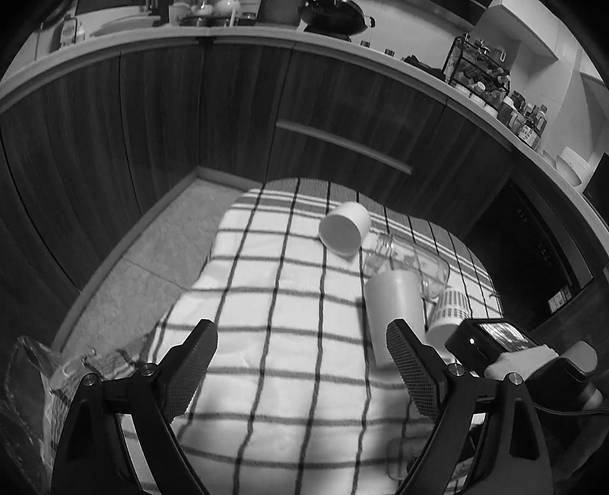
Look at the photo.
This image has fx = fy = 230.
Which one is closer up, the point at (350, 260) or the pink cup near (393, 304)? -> The nearer one is the pink cup near (393, 304).
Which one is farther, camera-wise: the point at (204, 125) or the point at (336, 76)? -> The point at (204, 125) is further away.
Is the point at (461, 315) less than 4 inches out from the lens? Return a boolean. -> False
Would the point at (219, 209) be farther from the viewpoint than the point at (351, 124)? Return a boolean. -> True
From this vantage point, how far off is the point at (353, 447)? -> The camera is 7.3 inches from the point at (353, 447).
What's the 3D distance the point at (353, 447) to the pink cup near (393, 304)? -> I'd say 6.8 inches.
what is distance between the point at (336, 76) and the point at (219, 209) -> Around 31.0 inches, point to point.
